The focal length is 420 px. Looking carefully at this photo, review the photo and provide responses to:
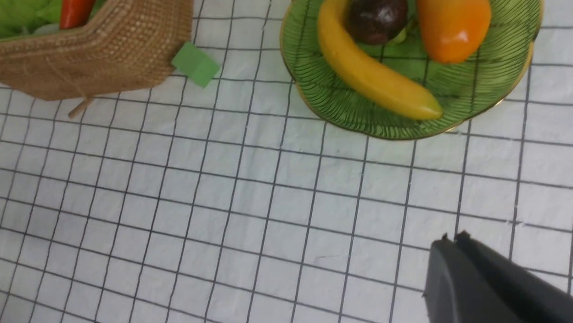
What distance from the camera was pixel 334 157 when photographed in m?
0.458

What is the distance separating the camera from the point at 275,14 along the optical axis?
1.753ft

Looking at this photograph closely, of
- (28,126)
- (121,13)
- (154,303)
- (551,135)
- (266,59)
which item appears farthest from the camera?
(28,126)

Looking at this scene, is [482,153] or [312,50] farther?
[312,50]

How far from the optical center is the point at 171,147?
0.545 metres

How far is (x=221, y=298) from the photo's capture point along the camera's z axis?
1.531 ft

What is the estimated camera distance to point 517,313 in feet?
0.267

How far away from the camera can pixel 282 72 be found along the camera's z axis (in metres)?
0.509

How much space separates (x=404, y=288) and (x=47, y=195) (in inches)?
19.77

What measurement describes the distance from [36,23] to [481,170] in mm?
597

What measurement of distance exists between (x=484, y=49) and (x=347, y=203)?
210 millimetres

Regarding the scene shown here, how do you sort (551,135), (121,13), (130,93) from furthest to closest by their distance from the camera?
(130,93), (121,13), (551,135)

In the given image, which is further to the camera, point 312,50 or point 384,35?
point 312,50

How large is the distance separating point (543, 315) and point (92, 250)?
0.569m

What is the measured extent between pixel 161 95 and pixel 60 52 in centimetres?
13.6

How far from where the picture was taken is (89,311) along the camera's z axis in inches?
3.05

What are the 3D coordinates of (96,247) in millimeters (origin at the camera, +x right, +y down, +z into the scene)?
(-248, 112, 547)

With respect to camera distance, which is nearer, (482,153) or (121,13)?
(482,153)

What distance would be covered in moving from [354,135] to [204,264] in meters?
0.227

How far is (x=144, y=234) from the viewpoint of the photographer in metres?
0.521

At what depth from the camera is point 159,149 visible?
0.550 meters

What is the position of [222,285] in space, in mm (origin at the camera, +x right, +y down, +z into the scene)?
(-72, 140, 470)

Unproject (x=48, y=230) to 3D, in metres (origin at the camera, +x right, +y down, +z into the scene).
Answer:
(-0.330, 0.096, 0.584)
